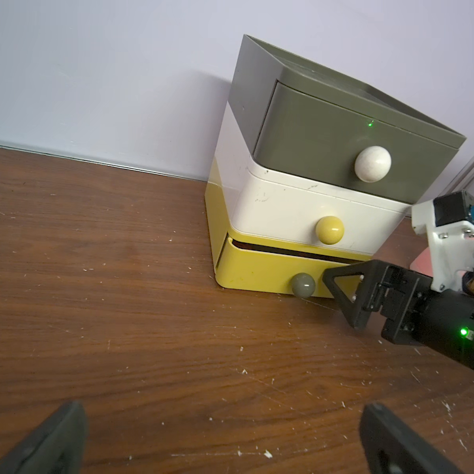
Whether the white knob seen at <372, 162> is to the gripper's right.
Yes

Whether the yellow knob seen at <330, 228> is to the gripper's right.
Yes

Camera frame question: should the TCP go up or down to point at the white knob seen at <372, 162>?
Up

